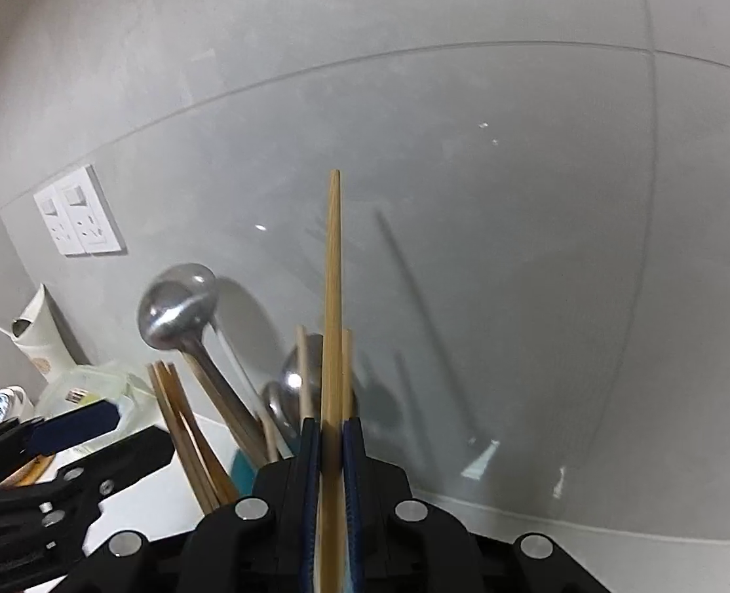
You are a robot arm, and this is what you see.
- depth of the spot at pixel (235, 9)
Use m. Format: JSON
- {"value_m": 0.159}
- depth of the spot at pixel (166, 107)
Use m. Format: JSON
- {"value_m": 0.211}
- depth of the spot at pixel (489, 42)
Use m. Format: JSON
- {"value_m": 0.131}
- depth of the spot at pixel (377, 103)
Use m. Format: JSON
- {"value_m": 0.165}
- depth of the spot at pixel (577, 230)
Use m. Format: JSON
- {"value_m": 0.158}
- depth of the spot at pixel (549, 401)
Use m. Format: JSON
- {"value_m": 0.215}
